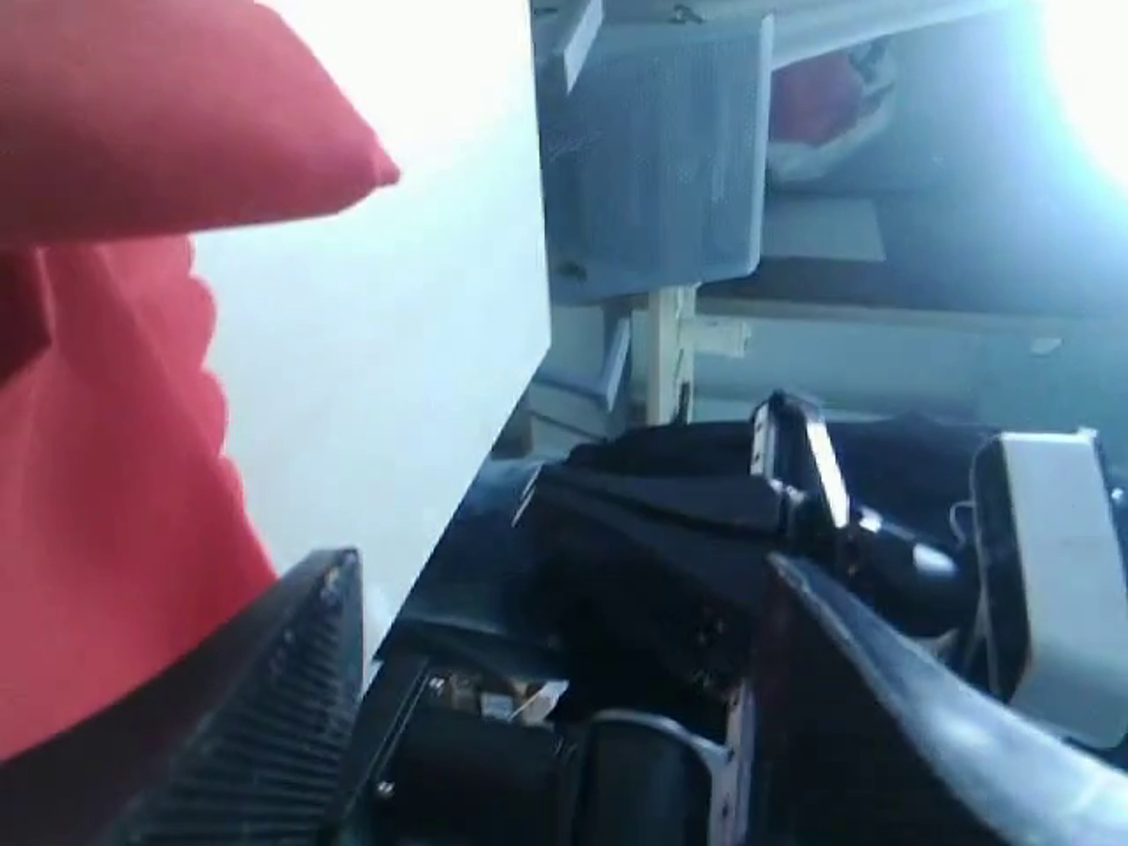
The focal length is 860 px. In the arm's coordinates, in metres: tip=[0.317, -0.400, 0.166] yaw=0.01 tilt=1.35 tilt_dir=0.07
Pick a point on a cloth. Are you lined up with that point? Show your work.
Cloth: at (106, 355)
Spot straight below the gripper: left of the picture
Gap right in the picture ≈ 0.110 m
Gap up in the picture ≈ -0.003 m
Picture right, in the arm's axes = (cos(yaw), sin(yaw)) = (cos(0.01), sin(0.01)) = (1.000, 0.010)
Picture up, in the arm's axes = (-sin(yaw), cos(yaw)) = (-0.010, 1.000)
Move = gap right × picture right + gap up × picture up = 0.110 × (1.000, 0.010) + (-0.003) × (-0.010, 1.000) = (0.110, -0.002) m
Goal = tip + move = (0.317, -0.400) + (0.110, -0.002) = (0.427, -0.402) m
Length of the move = √(0.110² + (-0.002)²) = 0.110 m
Lined up (within 0.02 m)? 0.110 ≥ 0.02, so no
